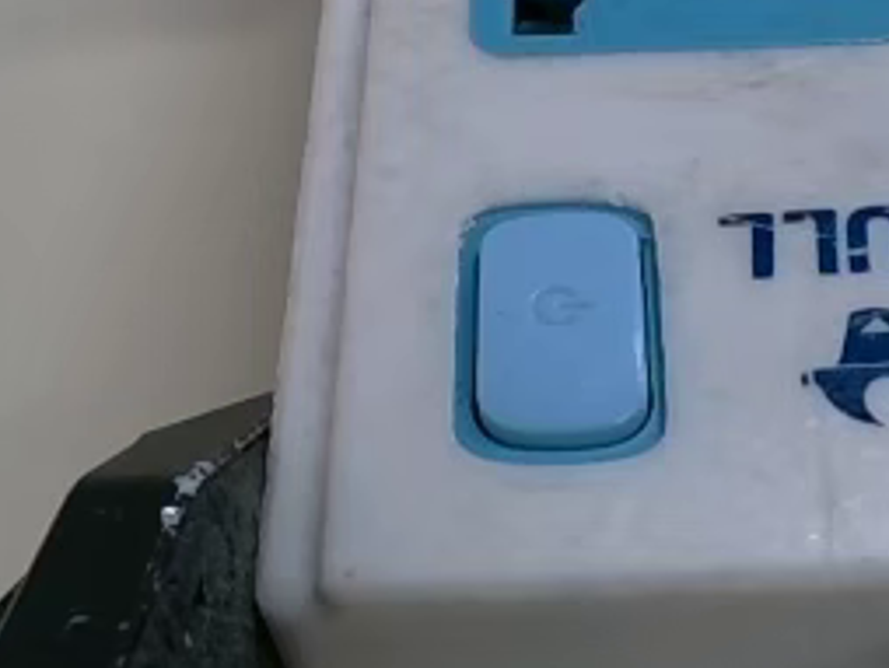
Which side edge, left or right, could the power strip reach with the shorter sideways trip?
Right
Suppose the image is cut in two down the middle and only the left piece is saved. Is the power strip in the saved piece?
No
